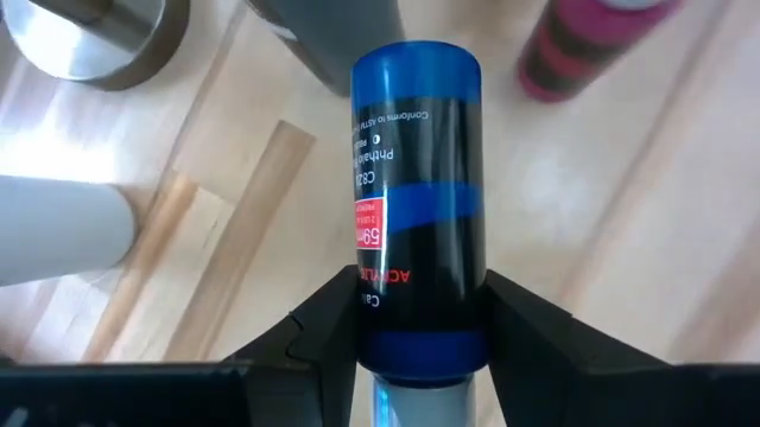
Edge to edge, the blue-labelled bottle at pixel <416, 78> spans 3.0 cm.
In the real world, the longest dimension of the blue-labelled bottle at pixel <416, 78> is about 7.7 cm.
